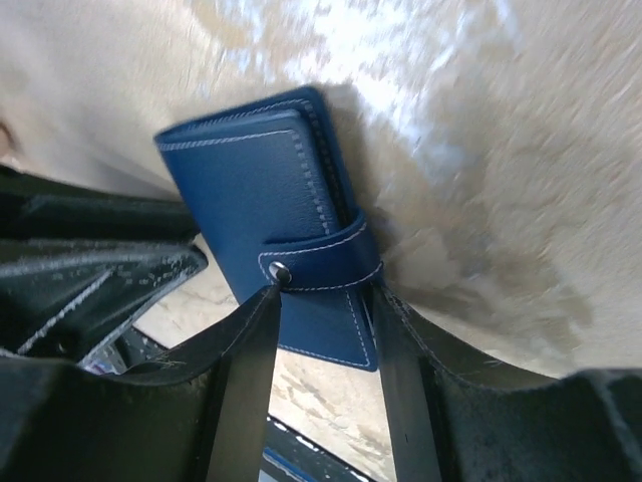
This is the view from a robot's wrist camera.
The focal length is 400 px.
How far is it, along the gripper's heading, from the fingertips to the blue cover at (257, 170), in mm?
19
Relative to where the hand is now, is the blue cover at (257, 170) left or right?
left
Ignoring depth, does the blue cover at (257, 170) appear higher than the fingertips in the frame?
yes
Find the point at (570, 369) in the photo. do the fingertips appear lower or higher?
higher
